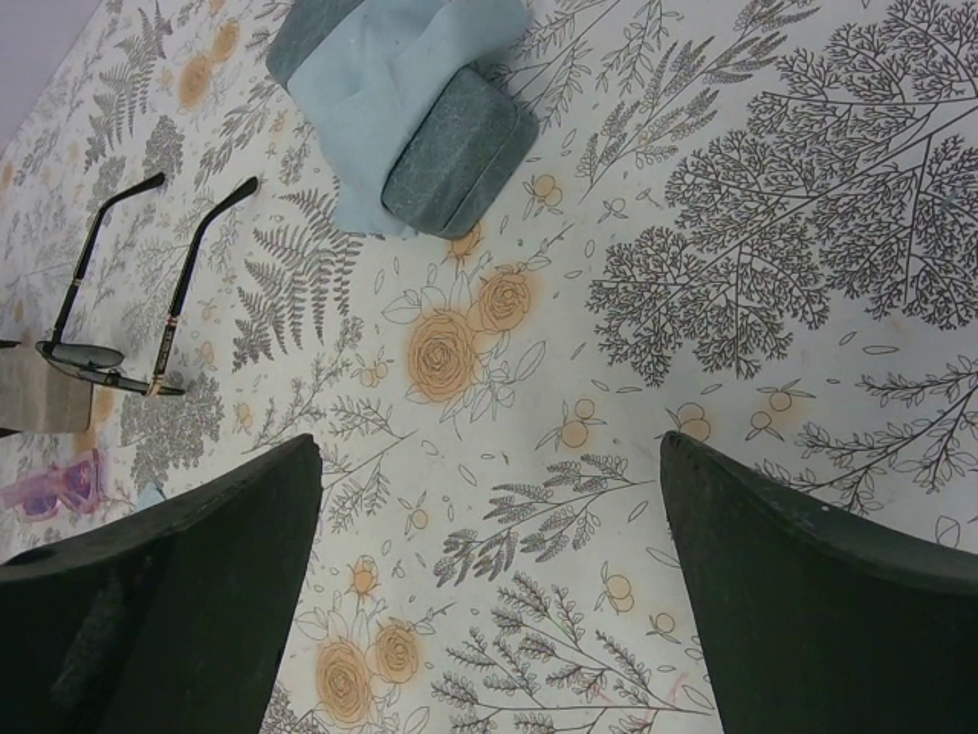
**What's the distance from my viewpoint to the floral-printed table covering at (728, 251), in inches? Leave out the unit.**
8.4

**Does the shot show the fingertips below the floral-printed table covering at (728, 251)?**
yes

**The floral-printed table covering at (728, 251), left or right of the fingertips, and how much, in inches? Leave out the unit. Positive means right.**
+3.4

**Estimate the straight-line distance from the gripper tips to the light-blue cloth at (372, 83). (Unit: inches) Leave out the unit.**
7.8

